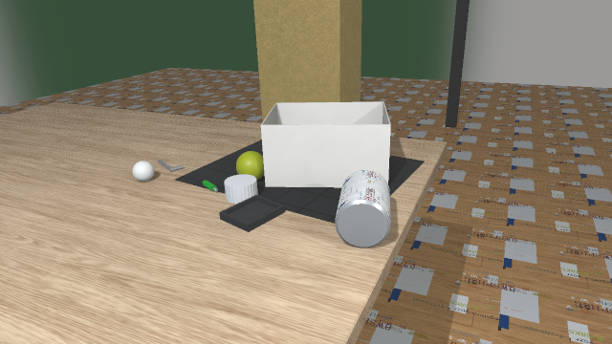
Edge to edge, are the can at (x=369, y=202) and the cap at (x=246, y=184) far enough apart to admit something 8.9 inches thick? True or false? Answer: false
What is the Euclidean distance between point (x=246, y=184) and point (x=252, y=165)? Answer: around 2.7 inches
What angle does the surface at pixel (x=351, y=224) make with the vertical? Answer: around 0°
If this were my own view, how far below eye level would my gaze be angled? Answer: around 22°
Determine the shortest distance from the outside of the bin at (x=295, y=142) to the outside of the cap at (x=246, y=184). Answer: around 1.1 inches
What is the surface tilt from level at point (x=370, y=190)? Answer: around 14°
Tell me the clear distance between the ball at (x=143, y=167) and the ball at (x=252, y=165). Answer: around 6.4 inches
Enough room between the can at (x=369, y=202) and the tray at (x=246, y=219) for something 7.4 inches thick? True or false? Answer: false
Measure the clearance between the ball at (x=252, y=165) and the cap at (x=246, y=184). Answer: around 0.7 inches
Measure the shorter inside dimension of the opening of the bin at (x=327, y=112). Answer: around 6.3 inches
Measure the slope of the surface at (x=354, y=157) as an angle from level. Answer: around 90°
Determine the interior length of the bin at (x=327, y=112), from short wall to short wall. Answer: around 8.6 inches
